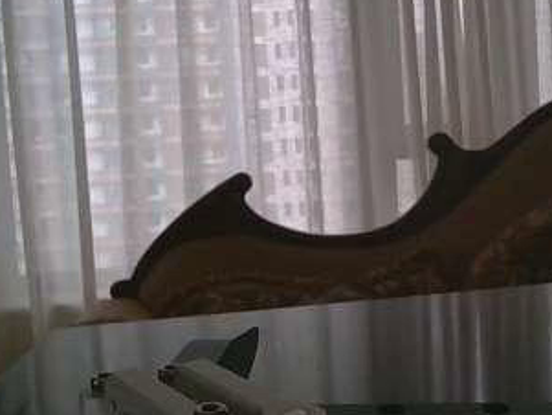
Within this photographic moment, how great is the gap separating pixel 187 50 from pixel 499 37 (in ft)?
3.616

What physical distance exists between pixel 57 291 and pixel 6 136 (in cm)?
53.3

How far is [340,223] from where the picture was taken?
251.3 cm

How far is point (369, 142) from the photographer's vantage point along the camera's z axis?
8.256 ft

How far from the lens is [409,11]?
8.163ft

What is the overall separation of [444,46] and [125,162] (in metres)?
1.170

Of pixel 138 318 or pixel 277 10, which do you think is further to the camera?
pixel 277 10

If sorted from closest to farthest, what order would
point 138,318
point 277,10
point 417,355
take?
point 417,355 → point 138,318 → point 277,10

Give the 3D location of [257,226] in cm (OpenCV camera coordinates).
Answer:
(-4.3, 4.9, 194.4)

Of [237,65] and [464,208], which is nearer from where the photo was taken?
[464,208]

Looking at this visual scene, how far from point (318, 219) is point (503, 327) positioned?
1962 mm

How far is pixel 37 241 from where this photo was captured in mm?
2520

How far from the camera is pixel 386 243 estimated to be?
6.235ft

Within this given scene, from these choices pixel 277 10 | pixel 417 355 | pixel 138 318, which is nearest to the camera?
pixel 417 355

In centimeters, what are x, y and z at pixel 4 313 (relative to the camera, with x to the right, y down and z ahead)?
(-87.9, 34.3, 255.2)

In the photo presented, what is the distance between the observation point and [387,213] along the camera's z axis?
252.8cm

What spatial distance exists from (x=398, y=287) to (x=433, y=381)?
126.2cm

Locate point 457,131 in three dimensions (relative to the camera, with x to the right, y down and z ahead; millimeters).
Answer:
(648, -273, 2514)

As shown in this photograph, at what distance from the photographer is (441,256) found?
1.779 meters

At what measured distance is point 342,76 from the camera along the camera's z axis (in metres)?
2.495

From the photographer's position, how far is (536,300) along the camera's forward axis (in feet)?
2.074

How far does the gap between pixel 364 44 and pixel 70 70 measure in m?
0.977

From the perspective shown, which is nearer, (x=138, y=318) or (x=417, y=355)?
(x=417, y=355)
